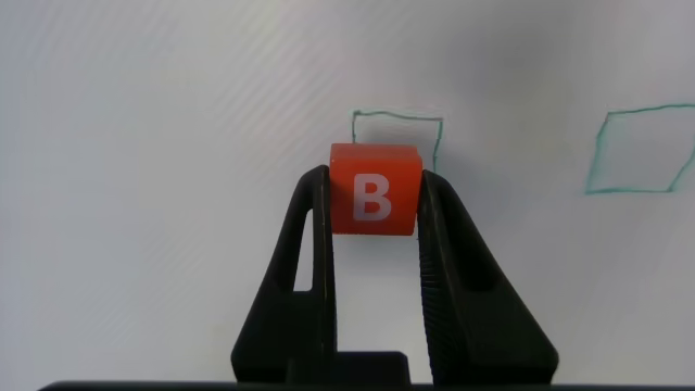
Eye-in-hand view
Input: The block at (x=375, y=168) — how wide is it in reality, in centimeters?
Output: Around 2.9 cm, I'd say.
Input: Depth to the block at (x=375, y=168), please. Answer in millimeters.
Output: The block at (x=375, y=168) sits about 114 mm away.
